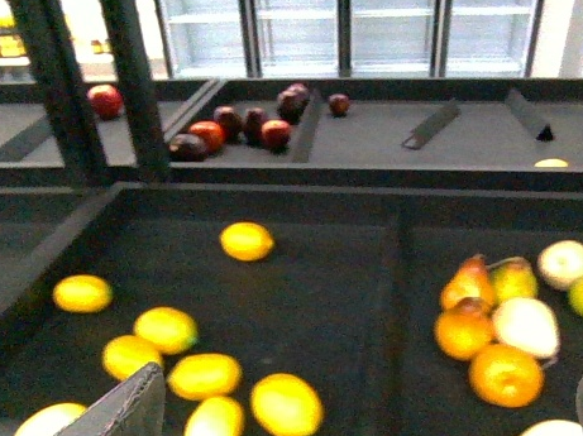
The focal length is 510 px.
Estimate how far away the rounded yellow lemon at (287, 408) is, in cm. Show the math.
True span ≈ 8.5 cm
Edges: (260, 380), (312, 433)
Span in the image = sqrt((312 - 260)^2 + (433 - 380)^2) = 74 px
Depth = focal length * true span / span in the image = 510 * 8.5 / 74 = 58.6 cm
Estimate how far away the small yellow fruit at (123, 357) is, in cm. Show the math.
True span ≈ 6.5 cm
Edges: (104, 364), (154, 347)
Span in the image = sqrt((154 - 104)^2 + (364 - 347)^2) = 53 px
Depth = focal length * true span / span in the image = 510 * 6.5 / 53 = 62.5 cm
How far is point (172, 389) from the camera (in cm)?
61.9
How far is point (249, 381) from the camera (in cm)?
64.9
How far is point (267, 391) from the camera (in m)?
0.566
